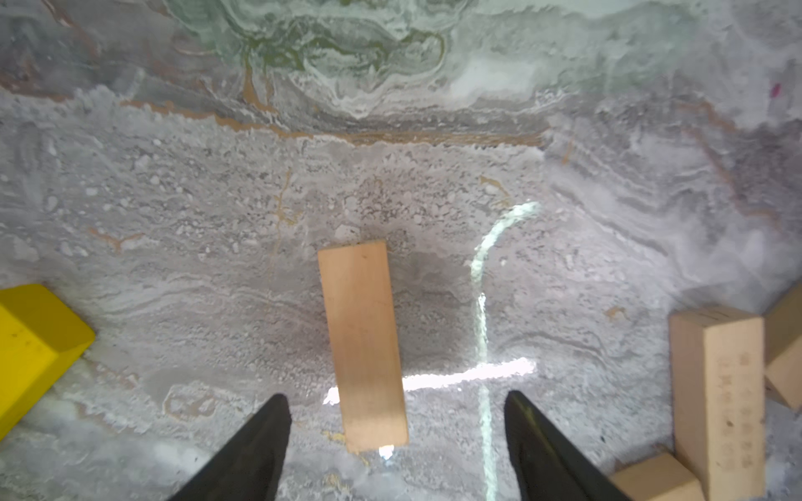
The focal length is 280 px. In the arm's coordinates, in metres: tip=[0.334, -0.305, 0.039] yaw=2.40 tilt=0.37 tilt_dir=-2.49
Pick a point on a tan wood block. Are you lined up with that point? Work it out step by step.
Tan wood block: pixel (361, 342)
Going straight down, the gripper lands at: (396, 386)
Gap right in the picture: about -0.013 m
Gap up in the picture: about 0.017 m
Picture right, in the arm's axes = (cos(yaw), sin(yaw)) = (cos(2.40), sin(2.40)) = (-0.737, 0.675)
Picture up, in the arm's axes = (-sin(yaw), cos(yaw)) = (-0.675, -0.737)
Move = gap right * picture right + gap up * picture up = -0.013 * (-0.737, 0.675) + 0.017 * (-0.675, -0.737) = (-0.002, -0.021) m
Target = tip + move = (0.334, -0.305) + (-0.002, -0.021) = (0.332, -0.326) m
Distance to move = sqrt((-0.002)^2 + (-0.021)^2) = 0.021 m
Lined up (within 0.02 m)? 0.021 >= 0.02, so no
